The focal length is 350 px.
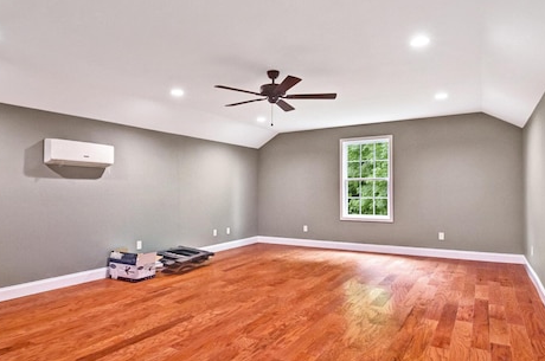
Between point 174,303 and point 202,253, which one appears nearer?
point 174,303

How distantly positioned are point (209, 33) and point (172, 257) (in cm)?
359

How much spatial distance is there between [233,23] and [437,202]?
5072 millimetres

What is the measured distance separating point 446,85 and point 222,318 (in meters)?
3.79

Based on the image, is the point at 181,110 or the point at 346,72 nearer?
the point at 346,72

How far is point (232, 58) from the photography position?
346 centimetres

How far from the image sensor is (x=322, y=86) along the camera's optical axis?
4471mm

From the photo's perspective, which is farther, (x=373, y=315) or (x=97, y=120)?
(x=97, y=120)

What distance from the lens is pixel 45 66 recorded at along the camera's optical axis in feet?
11.6

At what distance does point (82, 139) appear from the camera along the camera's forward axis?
186 inches

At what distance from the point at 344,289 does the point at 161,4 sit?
11.6ft

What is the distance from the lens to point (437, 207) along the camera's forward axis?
630 centimetres

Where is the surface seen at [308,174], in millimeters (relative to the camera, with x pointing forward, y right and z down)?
(7629, 770, -128)

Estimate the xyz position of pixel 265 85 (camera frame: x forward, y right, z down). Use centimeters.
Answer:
(385, -7, -103)

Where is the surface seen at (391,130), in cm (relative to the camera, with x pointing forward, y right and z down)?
(676, 225, -94)

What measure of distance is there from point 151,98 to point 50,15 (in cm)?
232

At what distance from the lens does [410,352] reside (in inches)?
103

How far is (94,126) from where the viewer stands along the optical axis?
490 cm

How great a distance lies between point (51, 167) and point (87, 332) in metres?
2.35

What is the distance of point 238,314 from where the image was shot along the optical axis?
341cm

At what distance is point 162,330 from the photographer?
3.00 meters

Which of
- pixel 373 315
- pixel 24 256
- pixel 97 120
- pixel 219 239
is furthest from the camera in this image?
pixel 219 239

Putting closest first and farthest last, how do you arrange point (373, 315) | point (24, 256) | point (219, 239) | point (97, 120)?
1. point (373, 315)
2. point (24, 256)
3. point (97, 120)
4. point (219, 239)
